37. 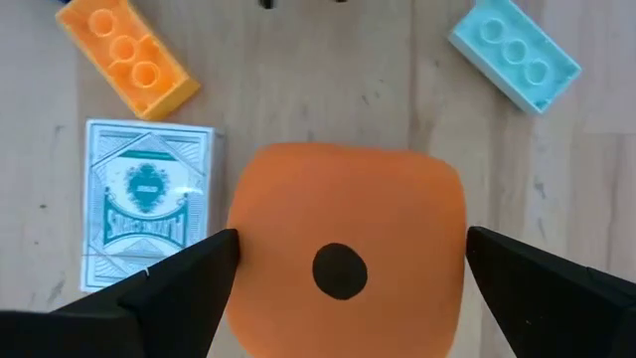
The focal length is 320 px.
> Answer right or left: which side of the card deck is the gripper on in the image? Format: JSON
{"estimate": "right"}
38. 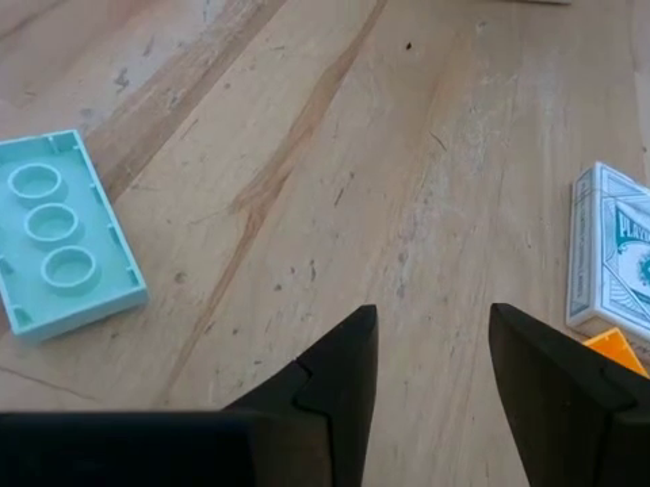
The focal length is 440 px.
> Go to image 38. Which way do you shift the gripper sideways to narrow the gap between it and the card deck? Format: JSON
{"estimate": "right"}
